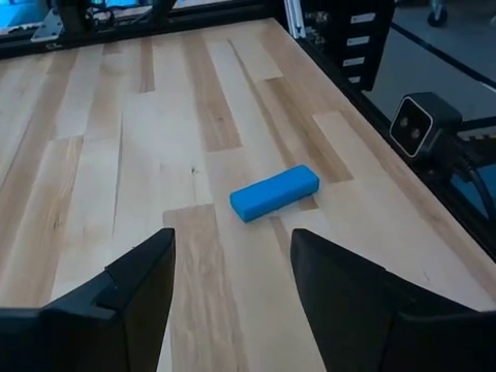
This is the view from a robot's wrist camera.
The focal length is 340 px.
Operator: From this vantage point, how far off is the blue block at (270, 194)? In metres, please. A rough figure will do.
Robot: 0.28 m
Operator: Relative to the hand, does the blue block at (270, 194) fall on the left or right?
Robot: right
